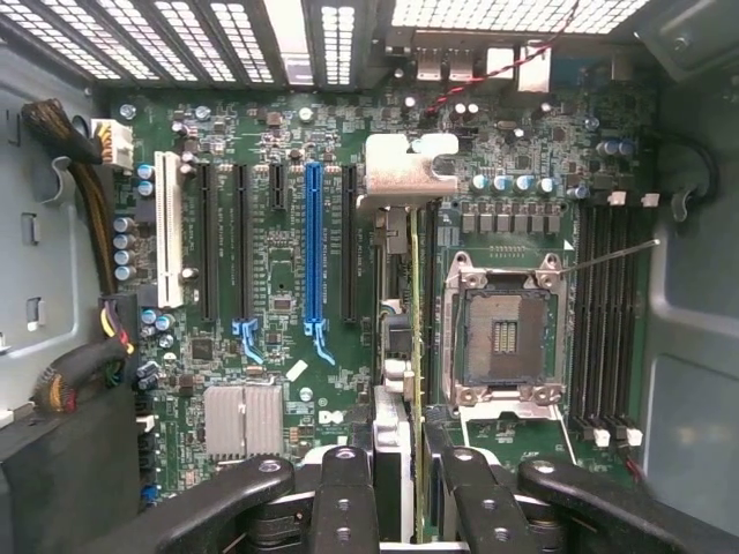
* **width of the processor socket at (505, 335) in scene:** 7.8cm
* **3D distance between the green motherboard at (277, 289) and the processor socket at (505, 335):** 14.0cm
